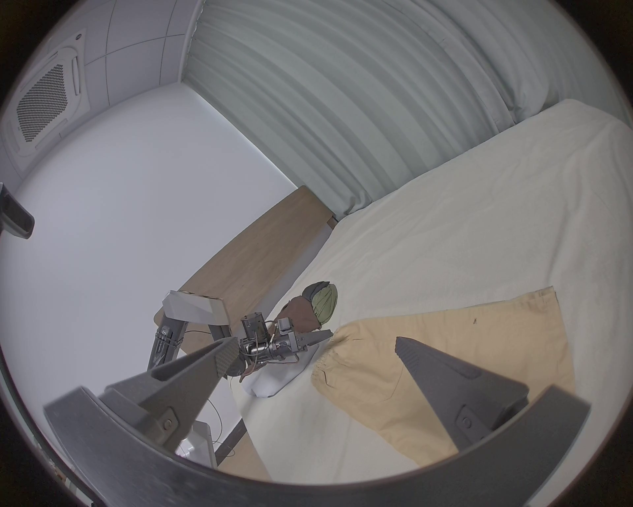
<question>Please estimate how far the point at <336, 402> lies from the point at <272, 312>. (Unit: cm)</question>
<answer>73.9 cm.</answer>
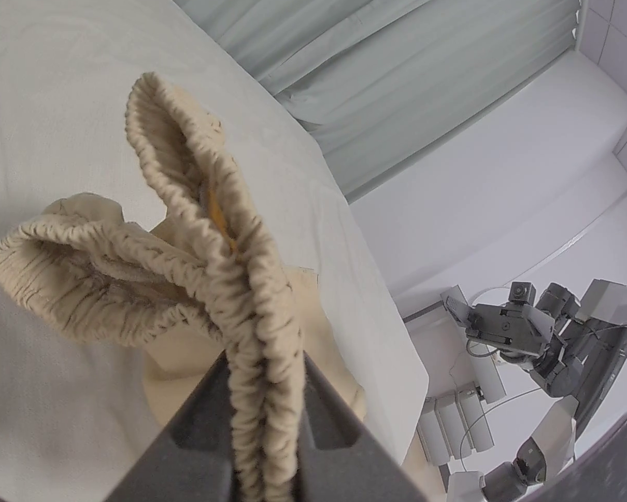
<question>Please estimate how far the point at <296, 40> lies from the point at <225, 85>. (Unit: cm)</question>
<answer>65.5 cm.</answer>
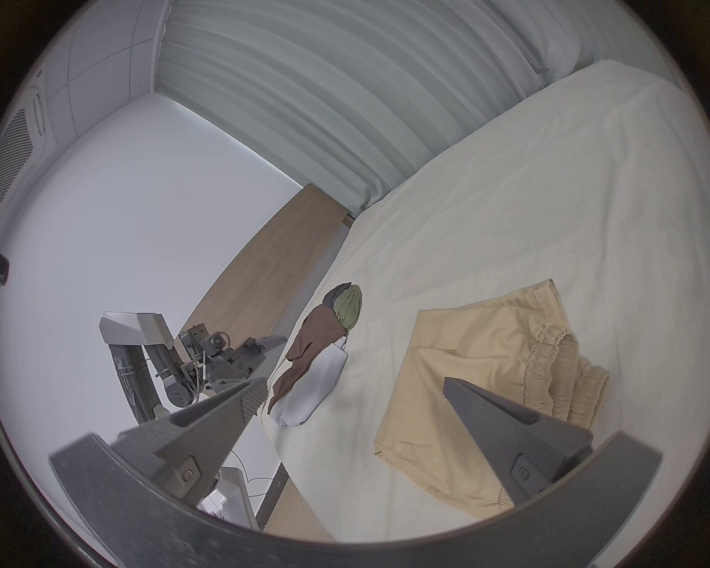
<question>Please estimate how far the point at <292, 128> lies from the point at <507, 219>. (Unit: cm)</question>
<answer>137.6 cm.</answer>
